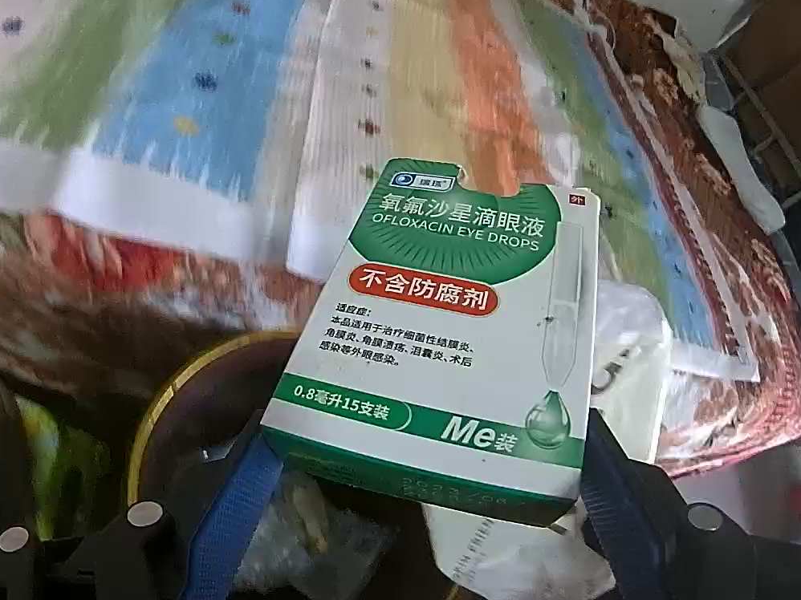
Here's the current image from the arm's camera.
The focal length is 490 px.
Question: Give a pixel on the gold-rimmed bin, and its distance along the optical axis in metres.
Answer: <158, 412>, 0.268 m

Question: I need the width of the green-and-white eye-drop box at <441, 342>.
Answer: about 0.069 m

